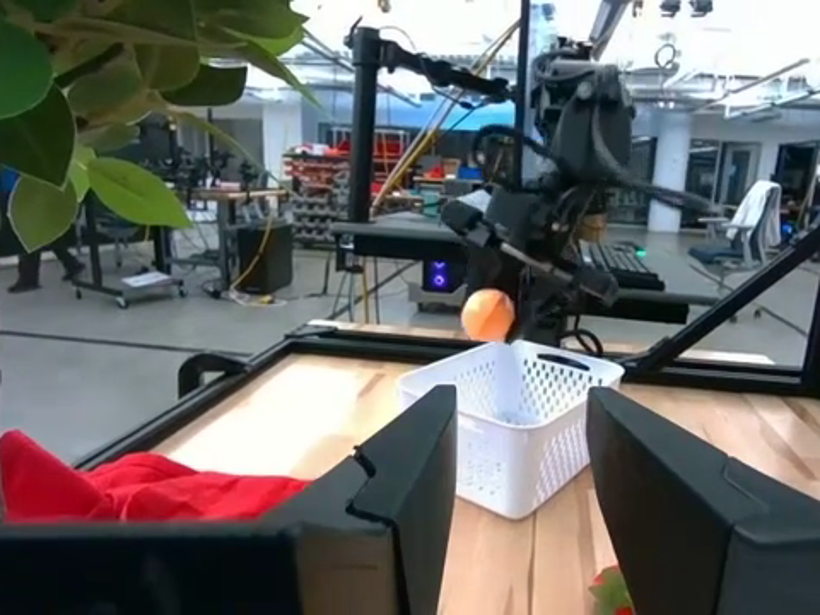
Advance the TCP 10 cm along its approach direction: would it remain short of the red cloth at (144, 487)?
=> Yes
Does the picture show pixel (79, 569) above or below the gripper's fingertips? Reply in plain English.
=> In the picture, pixel (79, 569) is below the gripper's fingertips.
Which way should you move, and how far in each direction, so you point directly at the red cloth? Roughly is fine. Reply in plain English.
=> Go 23 cm to the left and 18 cm down.
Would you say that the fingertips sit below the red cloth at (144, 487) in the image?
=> No.
